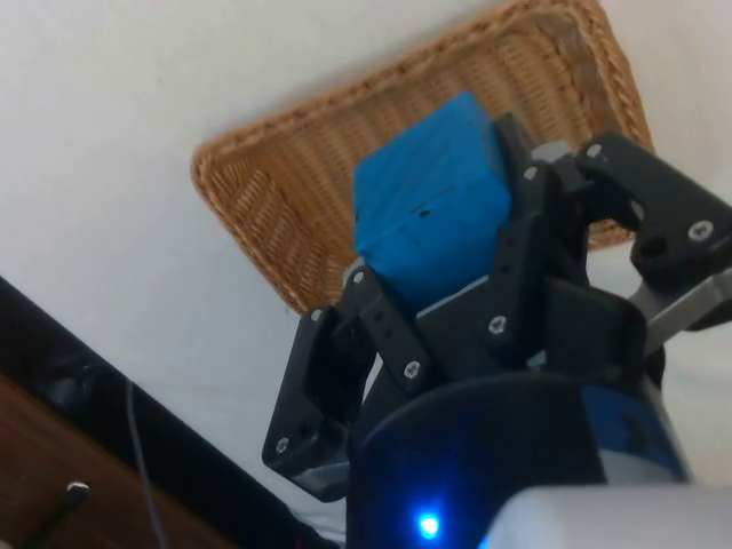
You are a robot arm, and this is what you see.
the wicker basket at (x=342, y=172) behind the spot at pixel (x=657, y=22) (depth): 9.2 centimetres
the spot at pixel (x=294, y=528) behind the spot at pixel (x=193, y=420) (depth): 43.5 centimetres
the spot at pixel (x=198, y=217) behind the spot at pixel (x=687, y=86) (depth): 13.2 centimetres
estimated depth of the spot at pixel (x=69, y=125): 55.7 centimetres
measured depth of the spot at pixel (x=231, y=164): 51.7 centimetres
